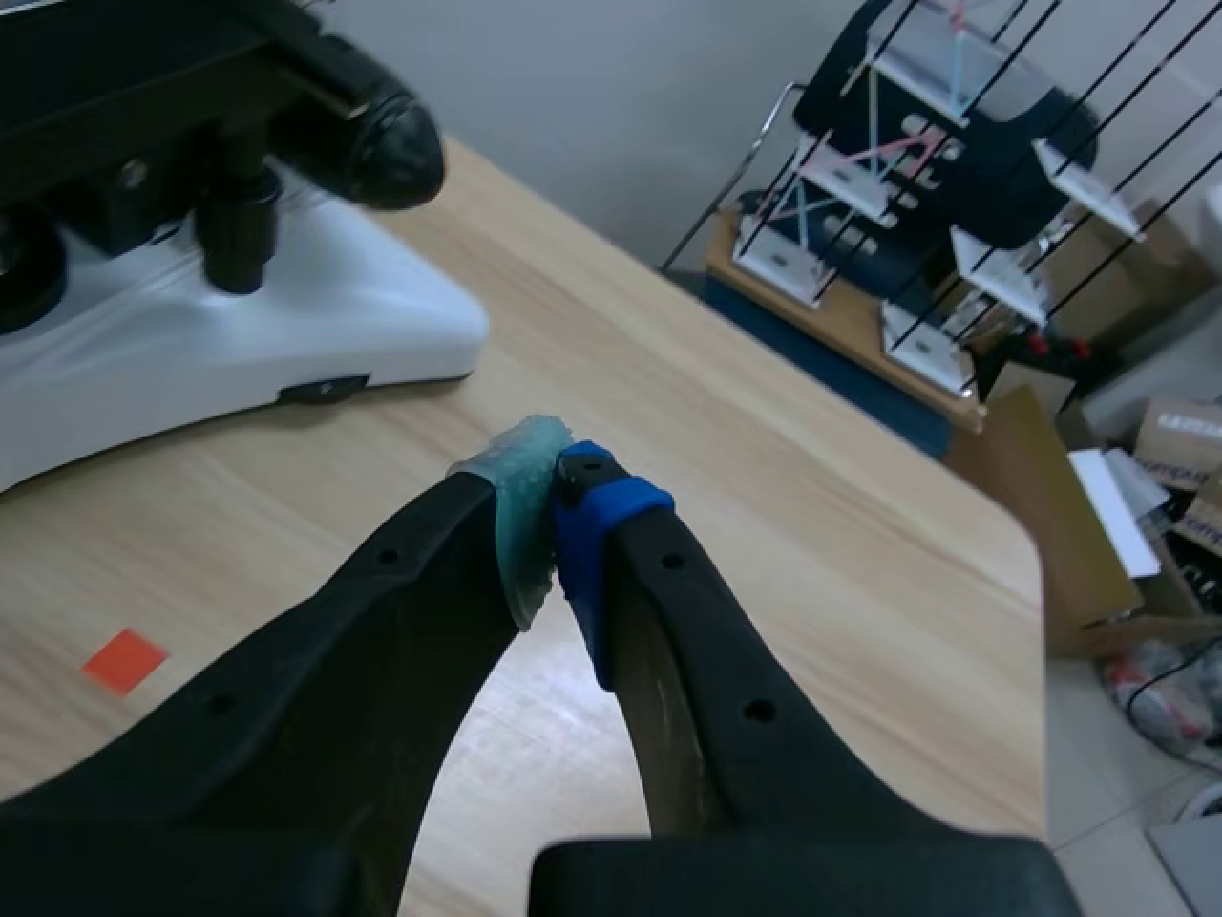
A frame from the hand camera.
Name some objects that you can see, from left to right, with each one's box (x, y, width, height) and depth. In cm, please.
- white plastic base: [0, 193, 489, 298], 27.6 cm
- orange square sticker: [82, 629, 86, 66], 27.2 cm
- black chair: [663, 0, 435, 288], 120.8 cm
- white plastic base: [733, 216, 92, 92], 119.0 cm
- white plastic base: [800, 143, 97, 84], 107.9 cm
- white plastic base: [867, 44, 101, 84], 97.7 cm
- white plastic base: [880, 302, 90, 95], 121.6 cm
- cardboard box: [945, 390, 277, 267], 156.2 cm
- white plastic base: [951, 227, 95, 100], 113.1 cm
- white plastic base: [1033, 139, 111, 102], 112.7 cm
- cardboard box: [1046, 201, 170, 151], 159.9 cm
- clear plastic bag: [1104, 640, 118, 115], 168.3 cm
- cardboard box: [1134, 397, 88, 94], 171.5 cm

